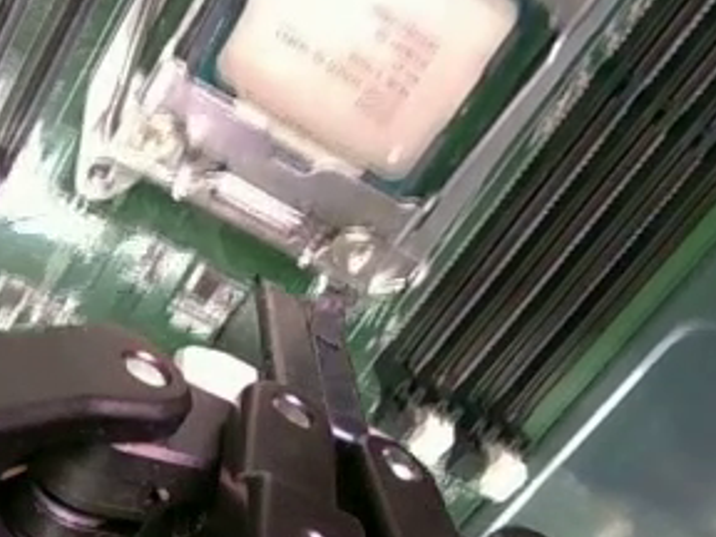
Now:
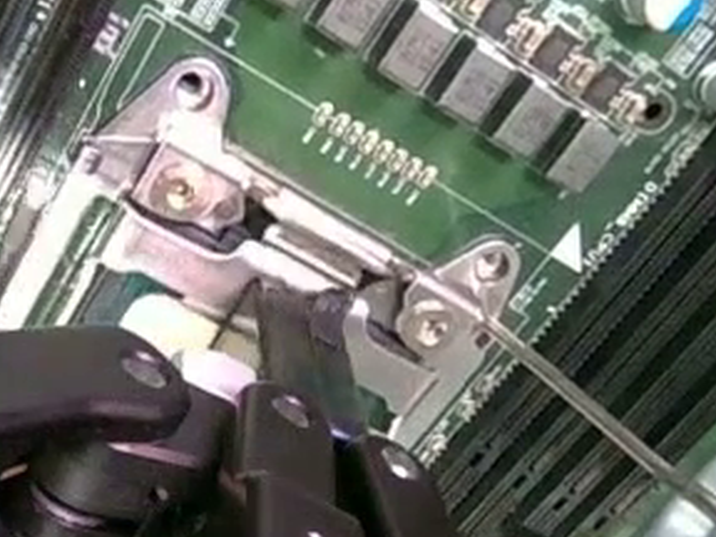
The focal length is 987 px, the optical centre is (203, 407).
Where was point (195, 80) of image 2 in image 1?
out of view
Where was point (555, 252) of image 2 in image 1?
out of view
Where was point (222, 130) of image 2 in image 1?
out of view
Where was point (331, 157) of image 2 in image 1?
out of view
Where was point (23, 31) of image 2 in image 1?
out of view
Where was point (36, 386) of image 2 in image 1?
on the gripper
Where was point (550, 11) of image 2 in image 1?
out of view
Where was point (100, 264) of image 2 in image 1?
out of view
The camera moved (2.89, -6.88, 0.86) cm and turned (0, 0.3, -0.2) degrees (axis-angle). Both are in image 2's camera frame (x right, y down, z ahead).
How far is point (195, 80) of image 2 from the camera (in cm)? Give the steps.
Same point in image 1: out of view, so can't triangulate
Estimated depth ≈ 14.2 cm
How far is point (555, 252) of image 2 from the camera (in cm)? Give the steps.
Same point in image 1: out of view, so can't triangulate
Estimated depth ≈ 15.9 cm
